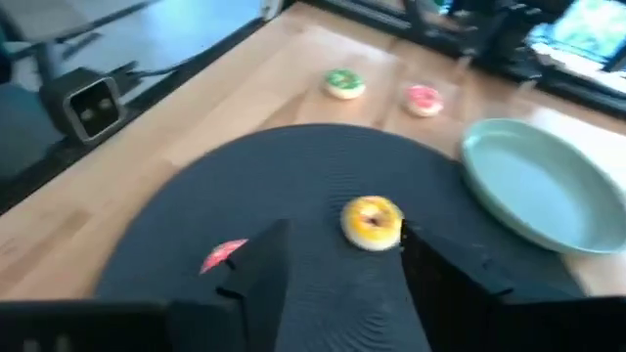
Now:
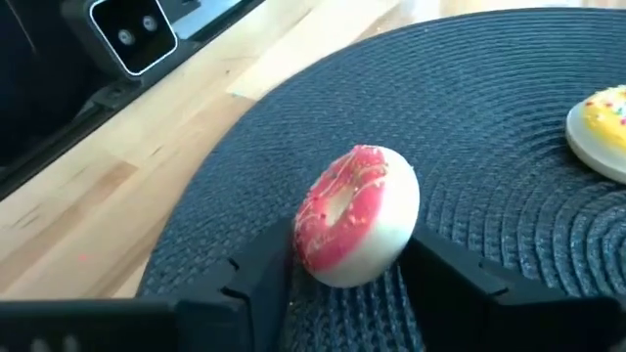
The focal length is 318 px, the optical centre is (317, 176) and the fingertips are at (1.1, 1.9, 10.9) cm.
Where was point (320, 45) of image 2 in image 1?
[232, 126]
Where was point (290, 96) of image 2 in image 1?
[201, 170]
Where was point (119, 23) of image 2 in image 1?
[86, 105]
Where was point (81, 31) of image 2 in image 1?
[54, 109]
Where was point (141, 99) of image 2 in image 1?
[90, 156]
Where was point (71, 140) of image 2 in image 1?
[34, 183]
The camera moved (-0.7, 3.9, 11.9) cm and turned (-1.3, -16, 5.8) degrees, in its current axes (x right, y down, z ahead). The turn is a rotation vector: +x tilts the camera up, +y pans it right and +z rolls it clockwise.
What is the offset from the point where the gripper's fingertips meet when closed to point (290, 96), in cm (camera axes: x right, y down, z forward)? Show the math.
In image 1: (201, 170)
Lens distortion: small
Without the rotation = (201, 170) rotated by (1.3, 16, -5.8) degrees = (294, 170)
Parallax in y = 170 - 96 = 74 px
Pixels from centre = 170 - 176 = -6 px
Depth = (focal length * move down - pixels from centre * move ahead) / parallax = (318 * 3.9 - (-6) * 11.9) / 74 = (1240.2 - (-71.4)) / 74 = 1311.6 / 74 = 17.7 cm
Right of the camera = (x - centre x) * depth / focal length = (290 - 317) * 17.7 / 318 = -1.5 cm
Down from the camera = (y - centre y) * depth / focal length = (96 - 176) * 17.7 / 318 = -4.5 cm
From the fingertips = (right, down, depth) - fingertips = (-1.5, -4.5, 17.7) - (1.1, 1.9, 10.9) = (-2.6, -6.4, 6.8) cm
If I closed now, would that point be between the fingertips? no
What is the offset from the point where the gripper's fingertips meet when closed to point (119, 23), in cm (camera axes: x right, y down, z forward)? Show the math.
In image 1: (86, 105)
Lens distortion: small
Without the rotation = (86, 105) rotated by (1.3, 16, -5.8) degrees = (195, 124)
Parallax in y = 124 - 23 = 101 px
Pixels from centre = 124 - 176 = -52 px
Depth = (focal length * move down - pixels from centre * move ahead) / parallax = (318 * 3.9 - (-52) * 11.9) / 101 = (1240.2 - (-618.8)) / 101 = 1859 / 101 = 18.4 cm
Right of the camera ~ -11.6 cm
Down from the camera ~ -9.0 cm
From the fingertips = (right, down, depth) - fingertips = (-11.6, -9.0, 18.4) - (1.1, 1.9, 10.9) = (-12.7, -10.9, 7.5) cm
If I closed now, would that point be between the fingertips? no
